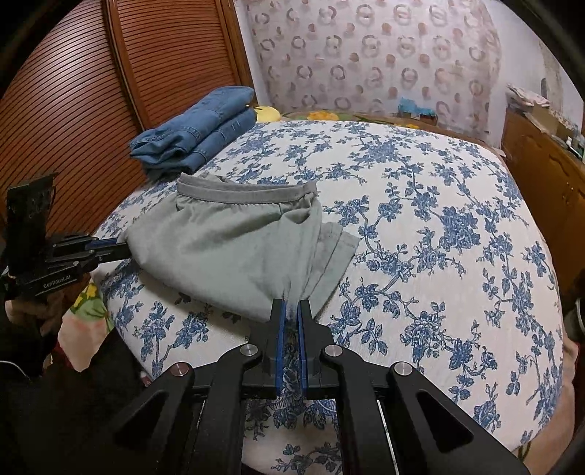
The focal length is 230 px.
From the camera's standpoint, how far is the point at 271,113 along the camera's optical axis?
1.121 metres

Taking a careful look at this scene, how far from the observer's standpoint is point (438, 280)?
0.154 metres

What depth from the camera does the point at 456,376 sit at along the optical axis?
0.346 ft

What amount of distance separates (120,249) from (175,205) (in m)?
0.084

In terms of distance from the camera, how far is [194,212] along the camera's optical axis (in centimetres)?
23.1

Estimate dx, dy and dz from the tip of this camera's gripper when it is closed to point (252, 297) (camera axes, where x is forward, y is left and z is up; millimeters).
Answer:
(28, 27, 7)

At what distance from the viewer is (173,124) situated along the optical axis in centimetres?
35.0

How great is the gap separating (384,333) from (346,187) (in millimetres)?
167

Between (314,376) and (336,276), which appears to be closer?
(314,376)

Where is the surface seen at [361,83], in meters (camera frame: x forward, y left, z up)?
(1.511, -0.606, 1.441)

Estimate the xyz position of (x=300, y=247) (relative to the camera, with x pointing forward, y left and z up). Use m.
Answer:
(0.175, -0.009, 0.005)

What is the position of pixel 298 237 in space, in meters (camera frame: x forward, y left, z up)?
(0.183, -0.007, 0.013)

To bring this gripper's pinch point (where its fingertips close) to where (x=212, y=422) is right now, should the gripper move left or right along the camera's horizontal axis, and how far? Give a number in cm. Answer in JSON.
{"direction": "left", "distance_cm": 2.2}

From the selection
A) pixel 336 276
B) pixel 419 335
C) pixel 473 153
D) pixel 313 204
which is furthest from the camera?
pixel 473 153

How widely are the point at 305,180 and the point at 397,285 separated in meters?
0.168

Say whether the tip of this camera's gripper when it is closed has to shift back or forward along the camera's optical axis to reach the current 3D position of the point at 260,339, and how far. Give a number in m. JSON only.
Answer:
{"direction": "back", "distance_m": 0.040}

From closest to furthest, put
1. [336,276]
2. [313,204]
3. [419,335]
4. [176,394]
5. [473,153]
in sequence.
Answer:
[176,394] < [419,335] < [336,276] < [313,204] < [473,153]

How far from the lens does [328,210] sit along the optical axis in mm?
227

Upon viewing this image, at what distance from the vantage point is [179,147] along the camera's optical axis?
327 mm

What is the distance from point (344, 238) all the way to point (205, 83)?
1160 mm

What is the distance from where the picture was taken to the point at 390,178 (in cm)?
24.8

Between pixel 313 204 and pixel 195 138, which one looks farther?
pixel 195 138

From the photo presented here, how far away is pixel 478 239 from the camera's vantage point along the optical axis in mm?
169

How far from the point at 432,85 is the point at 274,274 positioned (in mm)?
2080

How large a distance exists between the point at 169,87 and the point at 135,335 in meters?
1.011

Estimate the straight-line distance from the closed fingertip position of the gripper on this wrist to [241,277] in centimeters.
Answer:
5.9

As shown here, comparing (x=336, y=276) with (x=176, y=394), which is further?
(x=336, y=276)
